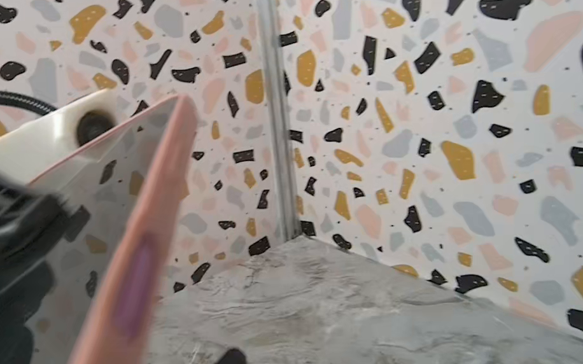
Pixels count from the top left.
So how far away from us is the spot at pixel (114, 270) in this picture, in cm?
Roughly 5.9cm from the viewpoint.
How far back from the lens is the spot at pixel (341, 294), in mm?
702mm, roughly.
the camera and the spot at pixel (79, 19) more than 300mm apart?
Yes.
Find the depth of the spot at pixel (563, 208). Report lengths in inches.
It's about 23.4in away.
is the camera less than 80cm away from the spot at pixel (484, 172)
Yes.
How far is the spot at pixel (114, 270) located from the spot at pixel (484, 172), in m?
approx 0.660m
